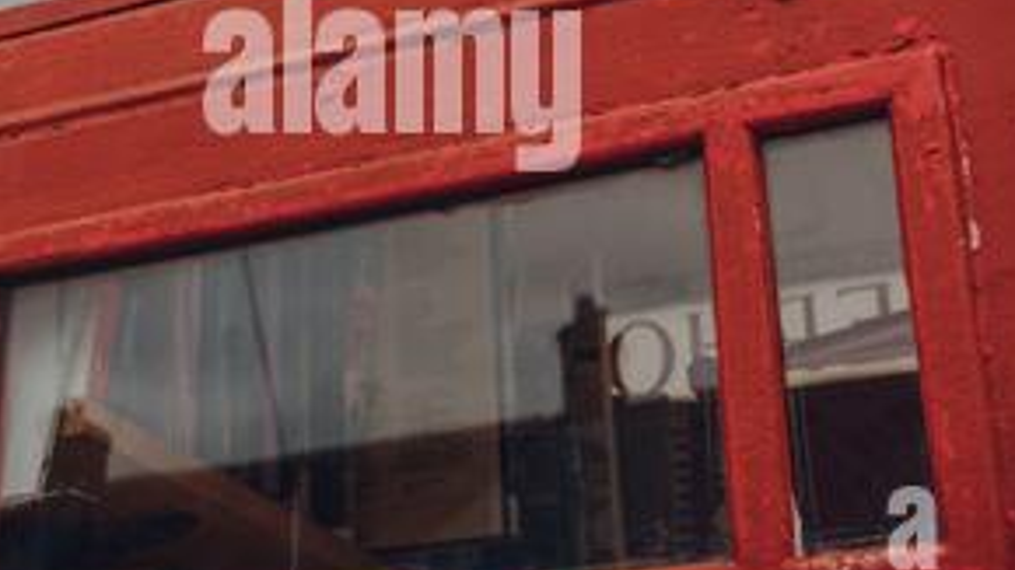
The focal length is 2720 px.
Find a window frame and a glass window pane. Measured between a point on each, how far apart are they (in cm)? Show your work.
Window frame: at (495, 173), depth ≈ 145.0 cm
Glass window pane: at (372, 410), depth ≈ 149.3 cm
Offset in the image plane ≈ 14.7 cm
Depth offset = 149.3 - 145.0 = 4.3 cm
Distance = √(offset in the image plane² + depth offset²) = √(14.7² + 4.3²) = 15.3 cm
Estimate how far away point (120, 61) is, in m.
1.594
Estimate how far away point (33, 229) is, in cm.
156.4
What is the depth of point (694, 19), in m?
1.442
